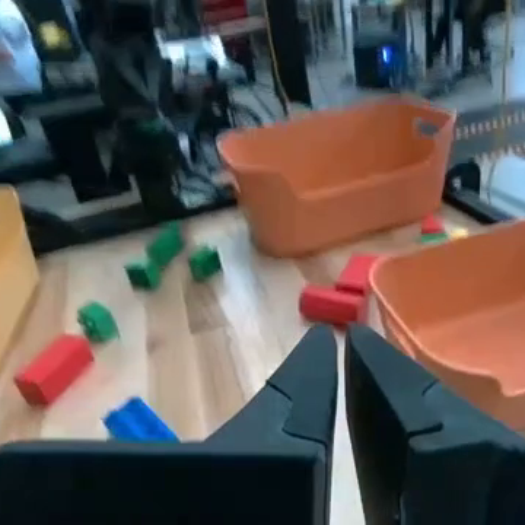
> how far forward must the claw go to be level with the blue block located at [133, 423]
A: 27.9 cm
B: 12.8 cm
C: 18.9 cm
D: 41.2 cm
C
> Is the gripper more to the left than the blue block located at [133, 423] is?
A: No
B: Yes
A
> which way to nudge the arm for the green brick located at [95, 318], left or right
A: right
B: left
B
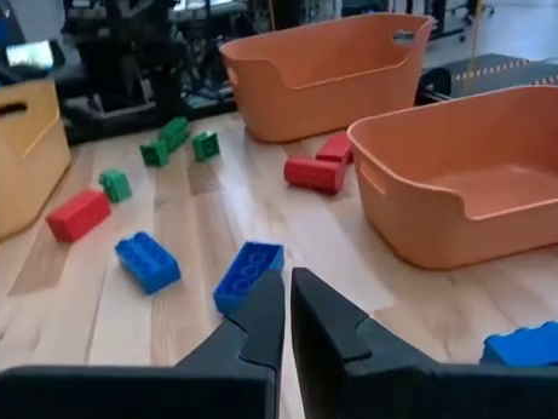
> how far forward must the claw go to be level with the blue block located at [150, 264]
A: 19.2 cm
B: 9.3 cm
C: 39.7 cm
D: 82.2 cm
A
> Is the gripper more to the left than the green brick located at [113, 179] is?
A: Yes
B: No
B
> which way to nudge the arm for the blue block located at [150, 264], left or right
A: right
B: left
B
